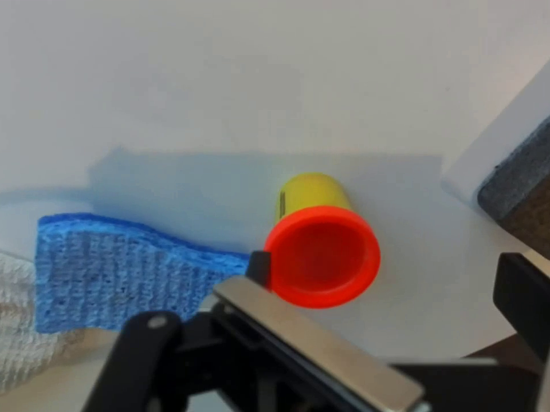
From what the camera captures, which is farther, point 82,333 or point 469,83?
point 82,333

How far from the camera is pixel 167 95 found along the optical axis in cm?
19.7

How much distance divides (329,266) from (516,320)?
0.254ft

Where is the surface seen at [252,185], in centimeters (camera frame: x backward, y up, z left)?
(-21.9, 1.1, 1.1)

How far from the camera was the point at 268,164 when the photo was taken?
0.700ft

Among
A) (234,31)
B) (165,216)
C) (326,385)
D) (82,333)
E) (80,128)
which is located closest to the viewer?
(326,385)

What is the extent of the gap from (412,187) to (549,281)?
100 millimetres

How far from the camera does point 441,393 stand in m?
0.069

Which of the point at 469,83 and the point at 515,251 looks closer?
the point at 469,83

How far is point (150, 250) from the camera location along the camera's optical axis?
0.704 ft

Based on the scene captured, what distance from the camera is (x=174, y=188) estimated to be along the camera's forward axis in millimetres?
220

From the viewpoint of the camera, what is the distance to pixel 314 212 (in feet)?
0.564

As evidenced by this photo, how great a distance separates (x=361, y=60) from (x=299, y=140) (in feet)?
0.154

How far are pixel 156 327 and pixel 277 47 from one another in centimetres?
13.4

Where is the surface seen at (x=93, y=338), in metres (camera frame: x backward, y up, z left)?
(-0.266, -0.081, 0.111)

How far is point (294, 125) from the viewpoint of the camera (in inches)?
8.02

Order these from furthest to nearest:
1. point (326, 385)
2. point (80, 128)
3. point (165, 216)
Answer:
point (165, 216) → point (80, 128) → point (326, 385)

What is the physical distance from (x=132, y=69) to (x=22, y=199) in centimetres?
9.2

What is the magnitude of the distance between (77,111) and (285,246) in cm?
11.5

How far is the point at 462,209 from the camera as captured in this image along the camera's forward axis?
227 millimetres

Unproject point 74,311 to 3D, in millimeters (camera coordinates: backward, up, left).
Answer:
(-225, -54, 103)

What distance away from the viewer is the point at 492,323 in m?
0.270

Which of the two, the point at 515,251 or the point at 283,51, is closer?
the point at 283,51
